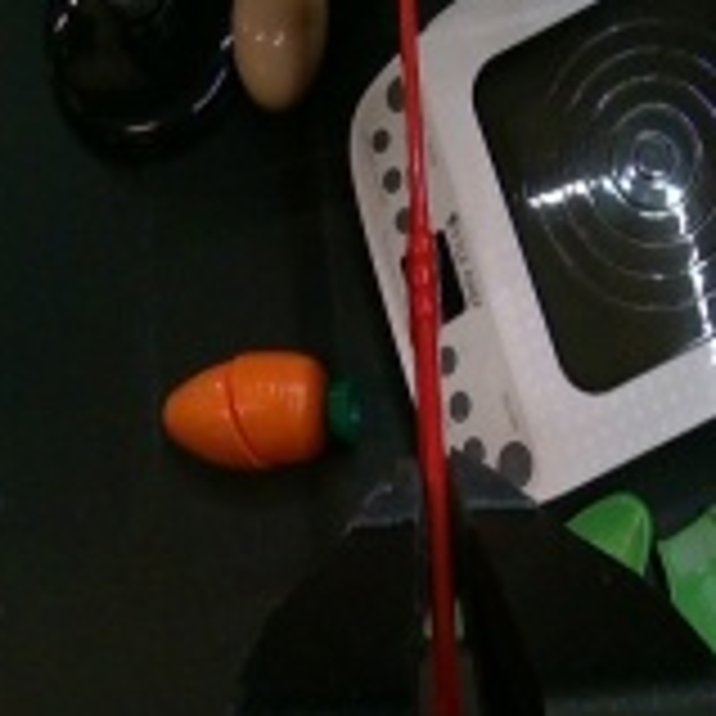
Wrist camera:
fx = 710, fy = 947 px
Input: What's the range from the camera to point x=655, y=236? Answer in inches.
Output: 10.0
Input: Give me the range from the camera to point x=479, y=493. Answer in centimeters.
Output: 11.8
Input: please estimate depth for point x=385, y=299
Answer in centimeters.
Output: 30.4
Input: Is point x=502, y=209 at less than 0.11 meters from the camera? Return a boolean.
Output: False
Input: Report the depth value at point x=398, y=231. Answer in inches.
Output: 11.2
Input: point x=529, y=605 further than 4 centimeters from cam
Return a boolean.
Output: True
